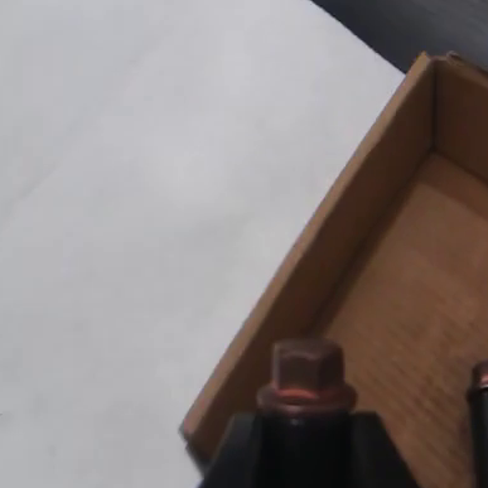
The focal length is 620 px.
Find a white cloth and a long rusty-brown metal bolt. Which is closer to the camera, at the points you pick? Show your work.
White cloth: at (119, 158), depth ≈ 25.9 cm
Long rusty-brown metal bolt: at (309, 386), depth ≈ 11.1 cm
Depths: 11.1 < 25.9
Answer: long rusty-brown metal bolt
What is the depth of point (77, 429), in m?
0.207
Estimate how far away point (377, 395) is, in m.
0.216
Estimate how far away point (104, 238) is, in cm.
24.1
